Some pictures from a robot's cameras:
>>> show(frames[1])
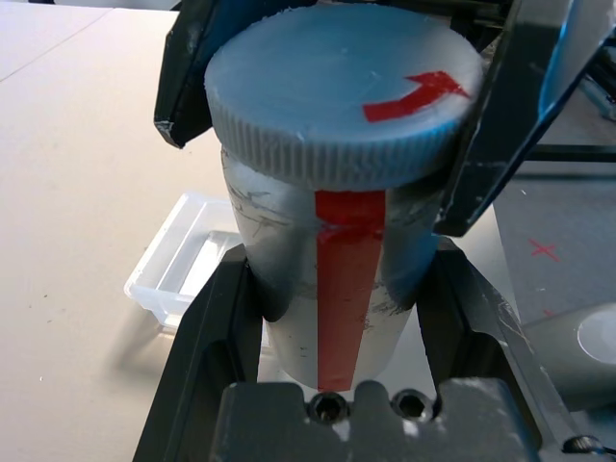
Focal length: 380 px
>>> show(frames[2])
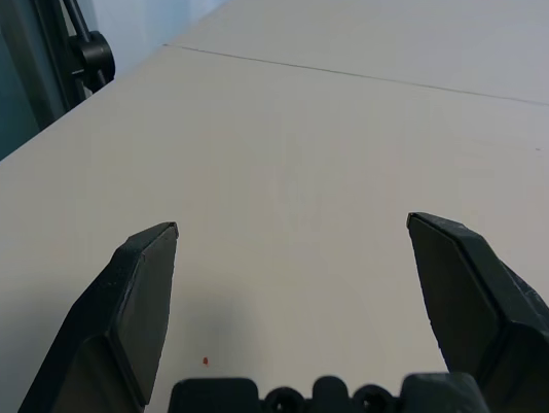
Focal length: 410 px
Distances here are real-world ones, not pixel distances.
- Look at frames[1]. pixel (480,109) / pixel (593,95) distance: 213.2 cm
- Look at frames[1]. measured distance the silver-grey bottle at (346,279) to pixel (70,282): 25.6 cm
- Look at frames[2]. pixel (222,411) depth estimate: 5.9 cm
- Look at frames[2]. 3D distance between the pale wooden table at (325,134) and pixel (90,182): 19.5 cm
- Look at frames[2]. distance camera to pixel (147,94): 39.1 cm
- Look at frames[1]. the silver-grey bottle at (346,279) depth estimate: 8.3 cm
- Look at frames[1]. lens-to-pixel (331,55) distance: 7.2 cm
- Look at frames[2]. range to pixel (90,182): 28.0 cm
